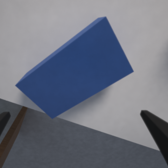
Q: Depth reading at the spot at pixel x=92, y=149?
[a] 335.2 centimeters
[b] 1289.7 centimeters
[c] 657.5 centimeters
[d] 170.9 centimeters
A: d
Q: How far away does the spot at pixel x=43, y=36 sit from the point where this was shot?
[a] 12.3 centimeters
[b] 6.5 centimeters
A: a
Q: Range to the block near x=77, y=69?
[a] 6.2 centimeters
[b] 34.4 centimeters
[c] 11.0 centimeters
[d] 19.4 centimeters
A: c
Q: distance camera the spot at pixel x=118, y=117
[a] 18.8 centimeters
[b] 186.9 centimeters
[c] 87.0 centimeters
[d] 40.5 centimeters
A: a
